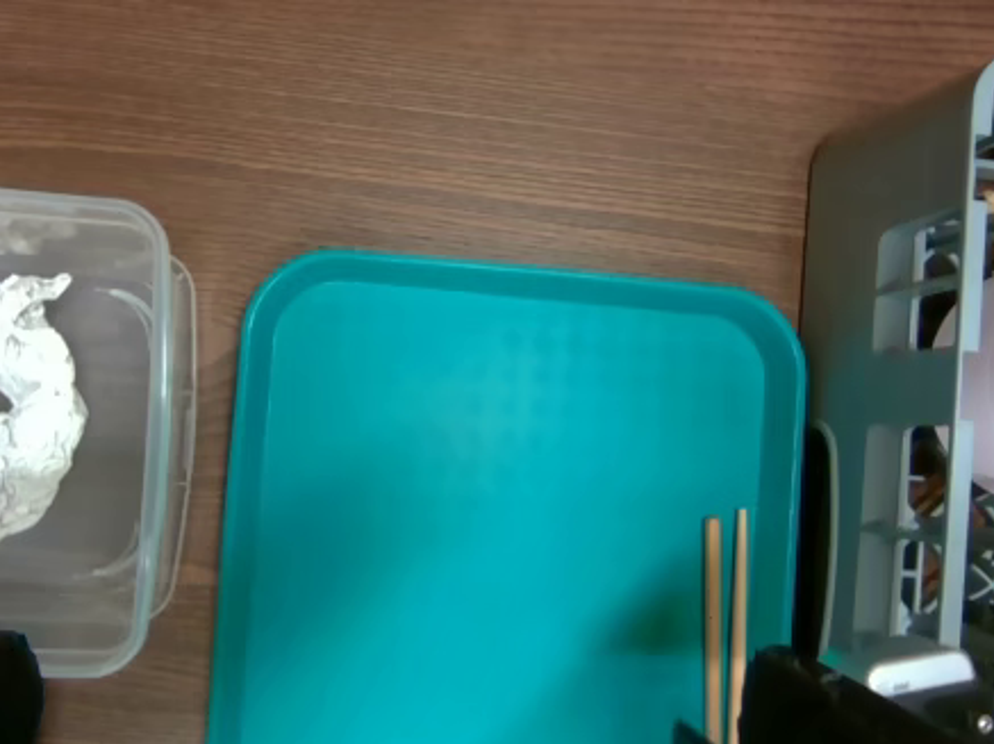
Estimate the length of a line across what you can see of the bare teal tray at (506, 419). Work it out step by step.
True size ≈ 30.5 cm
Edges: (226, 531), (793, 574)
Size in pixels = √((793 − 226)² + (574 − 531)²) = 569 px
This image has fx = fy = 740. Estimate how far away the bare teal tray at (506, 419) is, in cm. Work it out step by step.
Distance = focal length × true size ÷ size in pixels = 740 × 30.5 ÷ 569 = 39.7 cm
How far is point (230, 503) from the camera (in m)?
0.377
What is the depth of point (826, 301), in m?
0.401
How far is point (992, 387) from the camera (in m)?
0.337
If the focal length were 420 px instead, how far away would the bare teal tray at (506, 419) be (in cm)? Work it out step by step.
Distance = focal length × true size ÷ size in pixels = 420 × 30.5 ÷ 569 = 22.5 cm
